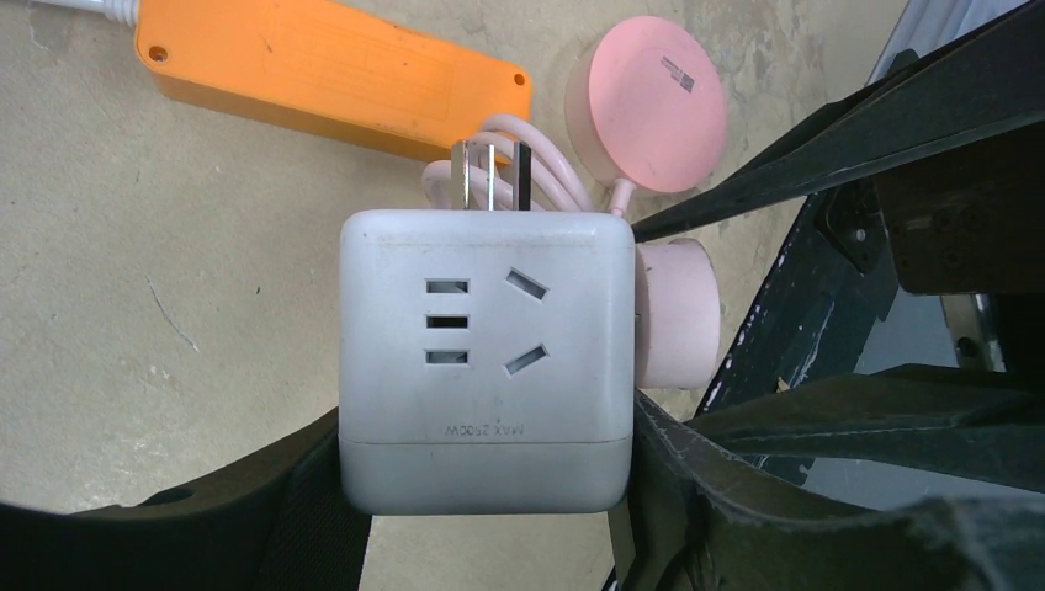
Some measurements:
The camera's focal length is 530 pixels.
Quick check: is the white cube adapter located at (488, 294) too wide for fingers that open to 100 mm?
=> No
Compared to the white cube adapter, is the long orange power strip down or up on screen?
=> Up
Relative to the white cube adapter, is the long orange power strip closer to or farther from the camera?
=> Farther
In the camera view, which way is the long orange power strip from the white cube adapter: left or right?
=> Left
